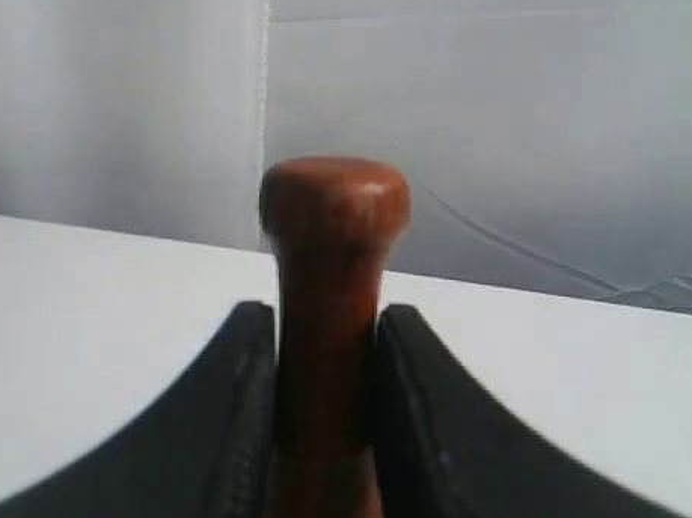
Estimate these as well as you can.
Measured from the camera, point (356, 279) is 10.9 cm away.
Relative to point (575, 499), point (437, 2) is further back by 44.6 cm.
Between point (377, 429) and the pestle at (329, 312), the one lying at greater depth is the pestle at (329, 312).
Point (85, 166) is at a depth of 60.0 cm.
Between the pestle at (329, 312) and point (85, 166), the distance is 54.2 cm.
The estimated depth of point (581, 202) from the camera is 56.8 cm.
